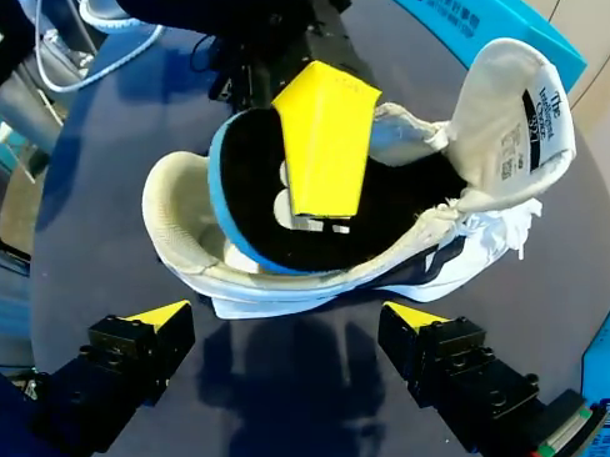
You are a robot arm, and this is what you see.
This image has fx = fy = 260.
Please determine whether the spot at pixel (325, 317) is closer to the camera than the insole located at (244, 185). Reply YES or NO.
Answer: NO
What is the direct line distance between the insole located at (244, 185) and the spot at pixel (121, 201)? No need to be exact.
Answer: 211mm
Is the spot at pixel (121, 201) more in the foreground than the spot at pixel (358, 368)? Reply YES or NO.
Answer: NO
Tell me: the spot at pixel (308, 85) or the spot at pixel (69, 165), which is nearer the camera?
Answer: the spot at pixel (308, 85)
Where along the depth axis is the spot at pixel (78, 239), counting from the camera? No need to be exact.
Answer: 193mm
Give the 3D distance separating the spot at pixel (69, 165) and the spot at pixel (308, 85). No need to be exact.
Answer: 332mm
